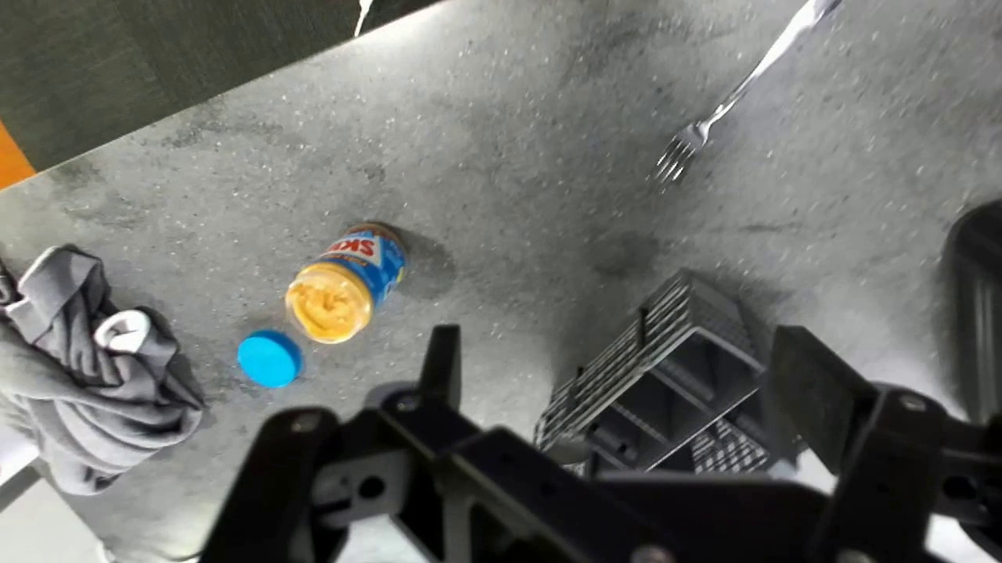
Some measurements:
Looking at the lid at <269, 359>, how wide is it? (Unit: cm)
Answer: 7.4 cm
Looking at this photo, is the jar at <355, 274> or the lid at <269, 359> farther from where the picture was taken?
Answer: the lid
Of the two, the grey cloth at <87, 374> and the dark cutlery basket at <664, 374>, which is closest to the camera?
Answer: the dark cutlery basket
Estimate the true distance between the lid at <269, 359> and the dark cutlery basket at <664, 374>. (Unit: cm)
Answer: 44.3 cm
